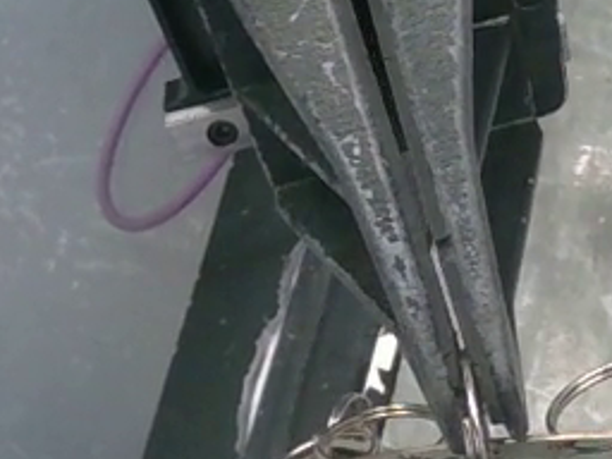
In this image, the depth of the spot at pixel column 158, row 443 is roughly 53.1 cm.
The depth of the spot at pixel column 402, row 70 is 14.9 cm.
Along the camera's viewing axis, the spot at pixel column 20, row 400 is 58.1 cm out.
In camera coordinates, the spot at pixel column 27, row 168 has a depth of 64.1 cm.
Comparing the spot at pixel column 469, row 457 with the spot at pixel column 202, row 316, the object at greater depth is the spot at pixel column 202, row 316.
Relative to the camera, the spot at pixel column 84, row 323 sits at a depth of 58.0 cm.
